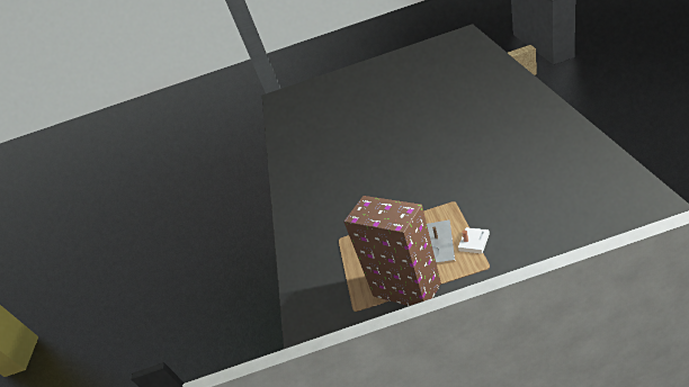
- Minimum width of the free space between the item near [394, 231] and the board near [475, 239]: 112mm
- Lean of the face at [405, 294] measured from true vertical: 0 degrees
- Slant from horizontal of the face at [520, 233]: 0 degrees
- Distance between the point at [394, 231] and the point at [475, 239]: 340mm
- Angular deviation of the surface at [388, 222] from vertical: 90 degrees
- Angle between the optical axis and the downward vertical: 55 degrees
